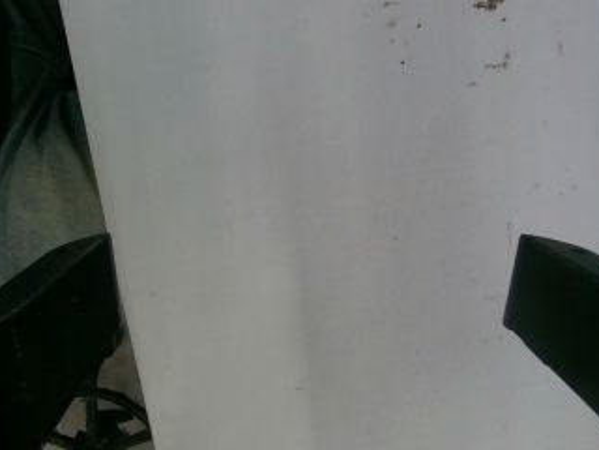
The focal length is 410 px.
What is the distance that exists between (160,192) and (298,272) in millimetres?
95

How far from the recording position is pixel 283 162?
0.237 meters

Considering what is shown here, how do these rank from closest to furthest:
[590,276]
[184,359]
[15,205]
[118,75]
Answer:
[590,276]
[118,75]
[184,359]
[15,205]

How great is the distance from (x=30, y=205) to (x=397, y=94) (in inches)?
11.27

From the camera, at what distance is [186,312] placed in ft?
0.808

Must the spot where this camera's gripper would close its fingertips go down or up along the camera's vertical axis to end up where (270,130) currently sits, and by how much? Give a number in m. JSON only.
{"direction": "up", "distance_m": 0.061}

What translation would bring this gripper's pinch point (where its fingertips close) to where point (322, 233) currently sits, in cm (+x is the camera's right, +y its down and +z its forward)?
(1.2, -0.1, 13.0)

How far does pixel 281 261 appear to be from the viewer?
0.244 m

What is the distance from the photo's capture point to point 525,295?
0.313 ft

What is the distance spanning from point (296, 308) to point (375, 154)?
0.336ft

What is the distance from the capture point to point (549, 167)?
243 mm

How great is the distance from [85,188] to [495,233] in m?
0.298

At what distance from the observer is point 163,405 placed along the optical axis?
254mm

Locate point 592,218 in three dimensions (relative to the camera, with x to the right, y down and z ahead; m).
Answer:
(0.171, -0.004, 0.248)

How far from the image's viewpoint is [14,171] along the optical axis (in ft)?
1.023

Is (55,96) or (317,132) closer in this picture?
(317,132)

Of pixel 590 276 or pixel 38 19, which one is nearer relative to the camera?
pixel 590 276

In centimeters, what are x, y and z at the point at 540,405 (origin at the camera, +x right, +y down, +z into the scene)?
(15.0, 11.3, 26.3)

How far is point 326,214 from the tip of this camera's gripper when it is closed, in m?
0.130

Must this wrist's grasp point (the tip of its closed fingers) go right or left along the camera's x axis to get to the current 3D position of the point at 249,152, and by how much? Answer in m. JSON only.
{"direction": "left", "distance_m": 0.030}

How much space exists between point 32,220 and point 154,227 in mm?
146

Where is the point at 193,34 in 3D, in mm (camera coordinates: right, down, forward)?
(-60, -107, 225)

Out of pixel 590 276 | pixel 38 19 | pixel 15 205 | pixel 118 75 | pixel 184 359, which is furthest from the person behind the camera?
pixel 38 19

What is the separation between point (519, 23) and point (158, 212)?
0.231 metres

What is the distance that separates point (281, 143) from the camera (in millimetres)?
235

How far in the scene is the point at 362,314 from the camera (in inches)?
9.86
